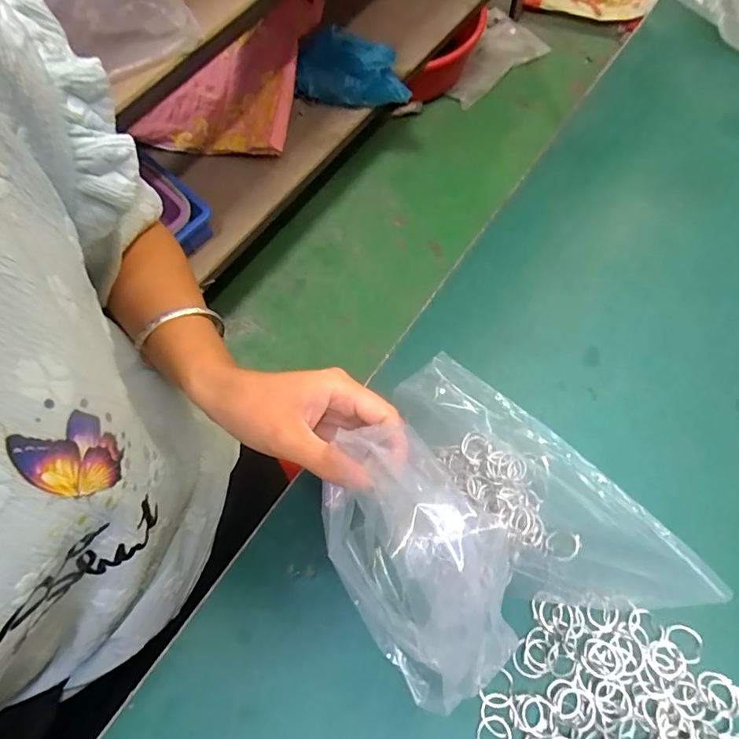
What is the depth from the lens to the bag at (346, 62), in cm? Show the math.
Opposite edges: (295, 90), (410, 90)
Real span parallel to the image plane ≈ 26.9 cm
Apparent span = 410 - 295 = 115 px
Focal length ≈ 480 px
Distance = focal length · real span / apparent span = 480 · 26.9 / 115 = 112.3 cm
